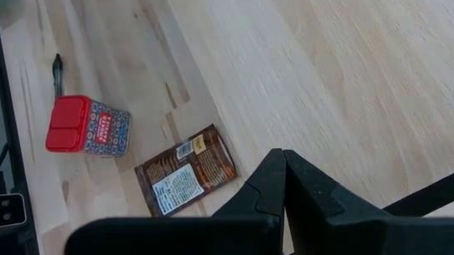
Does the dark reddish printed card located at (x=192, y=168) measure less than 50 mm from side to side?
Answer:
No.
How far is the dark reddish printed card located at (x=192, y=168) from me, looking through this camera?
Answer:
335 mm.
